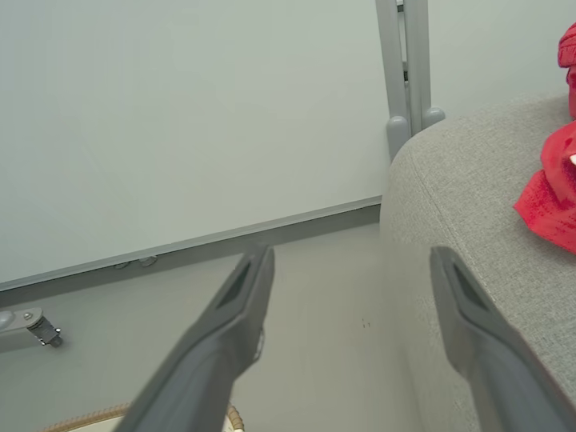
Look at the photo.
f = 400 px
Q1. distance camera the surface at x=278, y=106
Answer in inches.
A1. Somewhere near 26.6 in.

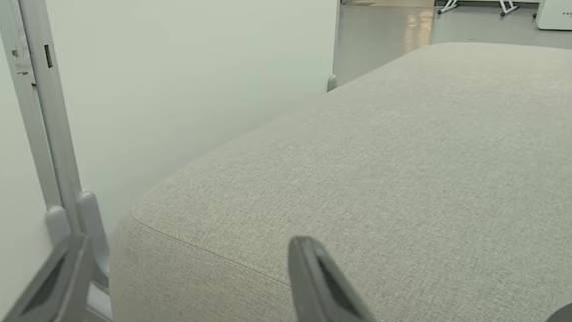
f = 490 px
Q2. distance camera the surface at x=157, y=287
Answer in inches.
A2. Somewhere near 21.2 in.

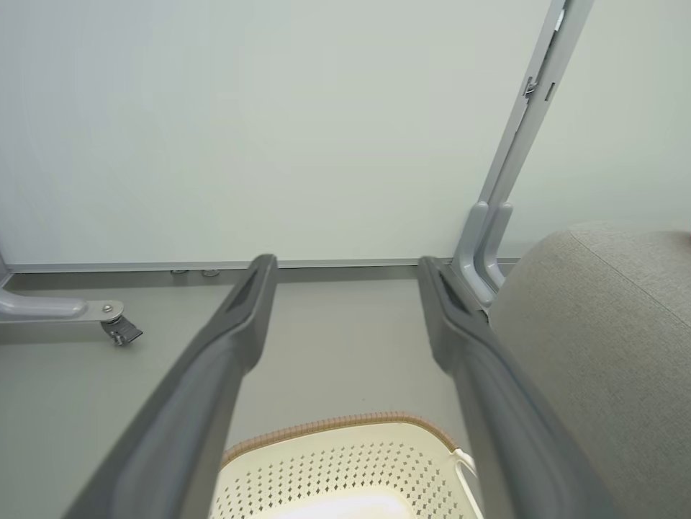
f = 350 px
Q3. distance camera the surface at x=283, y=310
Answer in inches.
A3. Somewhere near 29.4 in.

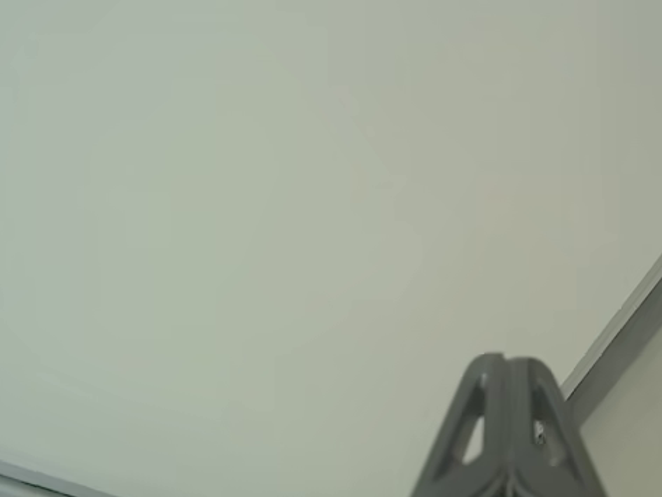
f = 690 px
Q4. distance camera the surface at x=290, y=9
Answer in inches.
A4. Somewhere near 28.3 in.

